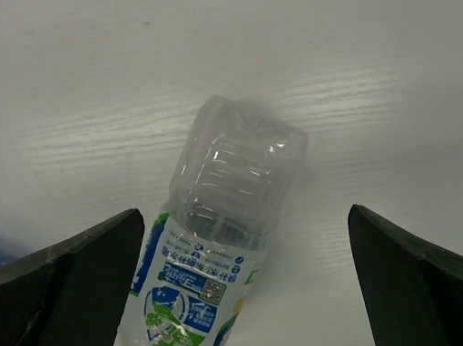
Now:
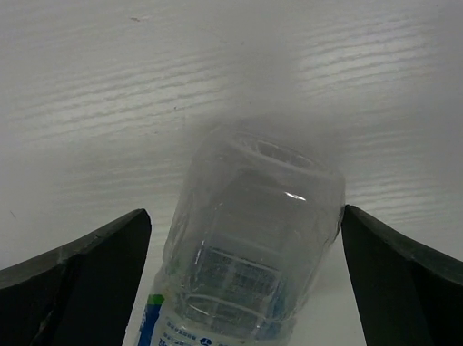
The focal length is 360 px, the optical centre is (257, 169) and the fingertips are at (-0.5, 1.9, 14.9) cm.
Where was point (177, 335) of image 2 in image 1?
[177, 241]
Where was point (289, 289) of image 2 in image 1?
[264, 210]
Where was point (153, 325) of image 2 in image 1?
[158, 237]
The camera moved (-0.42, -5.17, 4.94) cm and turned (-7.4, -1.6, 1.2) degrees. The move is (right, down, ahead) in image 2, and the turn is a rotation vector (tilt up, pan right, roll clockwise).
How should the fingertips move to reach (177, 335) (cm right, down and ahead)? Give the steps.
In image 1: (177, 241)
Lens distortion: small
With the camera's turn undone = (177, 241) rotated by (7.4, 1.6, -1.2) degrees = (190, 195)
Parallax in y = 195 - 335 = -140 px
Pixels from centre = 195 - 169 = 26 px
Depth = (focal length * move down - pixels from centre * move ahead) / parallax = (360 * (-5.17) - 26 * 4.94) / (-140) = (-1861.2 - 128.44) / (-140) = -1989.64 / (-140) = 14.2 cm
Right of the camera = (x - centre x) * depth / focal length = (177 - 257) * 14.2 / 360 = -3.2 cm
Down from the camera = (y - centre y) * depth / focal length = (335 - 169) * 14.2 / 360 = 6.5 cm
Offset = (right, down, depth) - fingertips = (-3.2, 6.5, 14.2) - (-0.5, 1.9, 14.9) = (-2.7, 4.6, -0.7) cm
Between the fingers? no
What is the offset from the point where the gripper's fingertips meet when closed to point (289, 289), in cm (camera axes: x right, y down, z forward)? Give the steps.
In image 1: (264, 210)
Lens distortion: small
With the camera's turn undone = (264, 210) rotated by (7.4, 1.6, -1.2) degrees = (274, 163)
Parallax in y = 163 - 289 = -126 px
Pixels from centre = 163 - 169 = -6 px
Depth = (focal length * move down - pixels from centre * move ahead) / parallax = (360 * (-5.17) - (-6) * 4.94) / (-126) = (-1861.2 - (-29.64)) / (-126) = -1831.56 / (-126) = 14.5 cm
Right of the camera = (x - centre x) * depth / focal length = (289 - 257) * 14.5 / 360 = 1.3 cm
Down from the camera = (y - centre y) * depth / focal length = (289 - 169) * 14.5 / 360 = 4.8 cm
Offset = (right, down, depth) - fingertips = (1.3, 4.8, 14.5) - (-0.5, 1.9, 14.9) = (1.8, 2.9, -0.4) cm
Between the fingers? maybe
